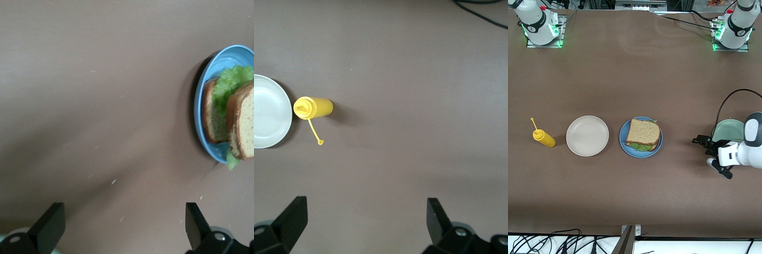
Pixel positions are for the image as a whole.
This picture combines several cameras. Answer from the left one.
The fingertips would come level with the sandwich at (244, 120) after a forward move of 0.12 meters.
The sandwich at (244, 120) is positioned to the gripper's right.
